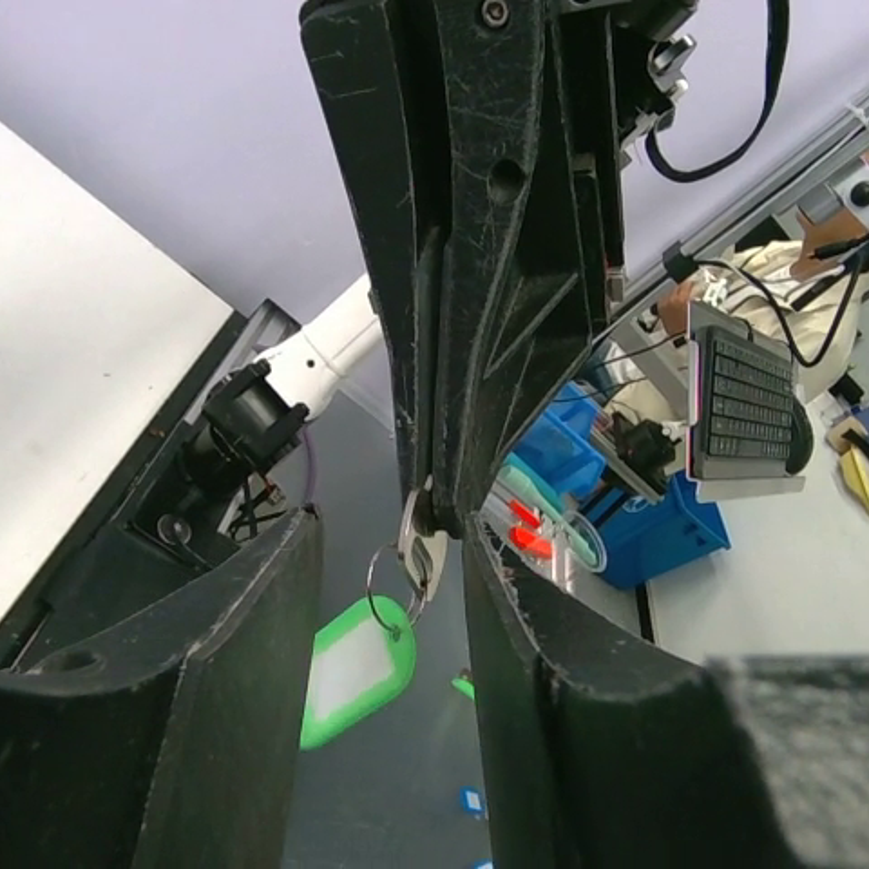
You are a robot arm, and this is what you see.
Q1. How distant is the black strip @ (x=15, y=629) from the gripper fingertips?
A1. Looks like 44.6cm.

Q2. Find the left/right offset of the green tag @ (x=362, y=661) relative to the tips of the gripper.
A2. Roughly 0.5cm to the left for the green tag @ (x=362, y=661).

